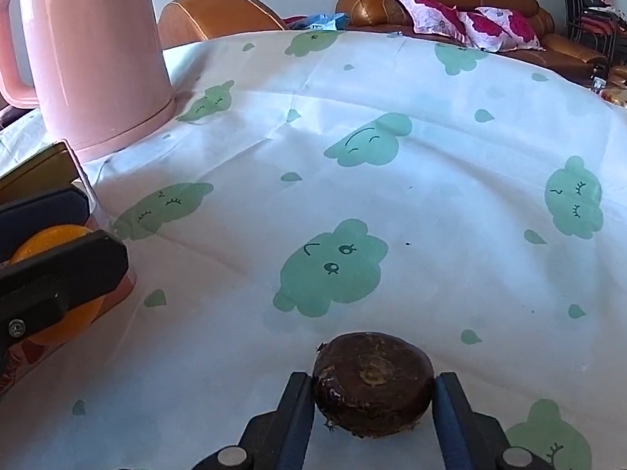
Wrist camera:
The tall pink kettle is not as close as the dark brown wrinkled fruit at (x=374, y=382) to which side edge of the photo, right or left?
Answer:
right
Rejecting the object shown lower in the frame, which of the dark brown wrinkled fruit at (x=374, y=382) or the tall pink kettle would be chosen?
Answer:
the tall pink kettle
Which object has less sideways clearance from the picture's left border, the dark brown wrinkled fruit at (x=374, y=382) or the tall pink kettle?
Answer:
the tall pink kettle
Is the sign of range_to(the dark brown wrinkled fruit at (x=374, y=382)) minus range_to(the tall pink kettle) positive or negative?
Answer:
negative
